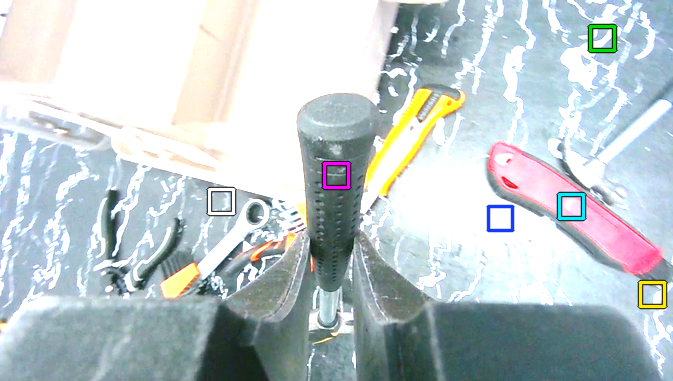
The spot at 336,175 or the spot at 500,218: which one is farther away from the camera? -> The spot at 500,218.
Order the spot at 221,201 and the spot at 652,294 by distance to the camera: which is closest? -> The spot at 652,294.
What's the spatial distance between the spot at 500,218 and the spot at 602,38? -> Around 17.9 centimetres.
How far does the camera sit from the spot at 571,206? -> Around 26.9 centimetres.
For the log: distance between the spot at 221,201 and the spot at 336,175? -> Around 33.4 centimetres.
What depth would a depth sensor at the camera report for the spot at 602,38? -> Around 29.5 centimetres.
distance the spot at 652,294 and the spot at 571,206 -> Around 8.9 centimetres.
